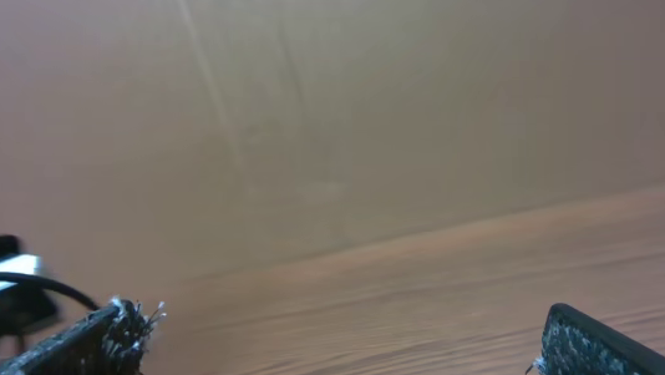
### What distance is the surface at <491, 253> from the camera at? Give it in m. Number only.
0.520

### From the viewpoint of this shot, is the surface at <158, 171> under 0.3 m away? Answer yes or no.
no

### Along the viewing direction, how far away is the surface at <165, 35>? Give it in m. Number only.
0.629

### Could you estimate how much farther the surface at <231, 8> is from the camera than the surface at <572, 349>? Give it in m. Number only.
0.509

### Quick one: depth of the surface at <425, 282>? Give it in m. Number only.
0.510

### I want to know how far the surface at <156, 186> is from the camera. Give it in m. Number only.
0.724

